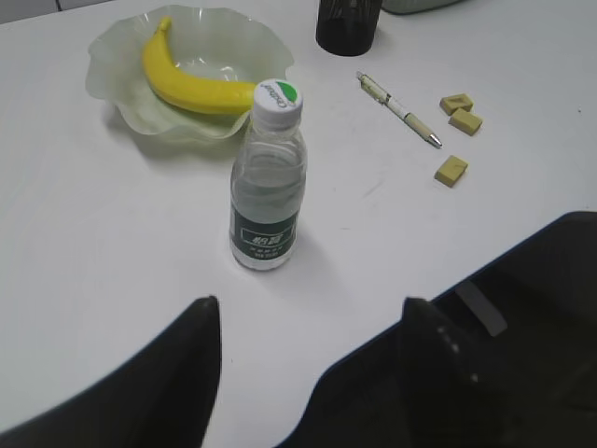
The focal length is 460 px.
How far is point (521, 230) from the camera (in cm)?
44.6
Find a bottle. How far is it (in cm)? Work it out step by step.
Location: (268, 176)
Edges: (233, 168), (304, 181)
Size in pixels = sqrt((304 - 233)^2 + (181 - 168)^2) = 72 px
Actual size: about 4.9 cm
Depth = focal length * actual size / size in pixels = 460 * 4.9 / 72 = 31.3 cm
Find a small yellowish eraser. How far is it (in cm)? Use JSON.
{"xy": [451, 172], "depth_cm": 47.1}
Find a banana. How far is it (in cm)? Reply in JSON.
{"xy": [203, 95], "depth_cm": 46.6}
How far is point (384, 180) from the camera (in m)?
0.470
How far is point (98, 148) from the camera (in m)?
0.463
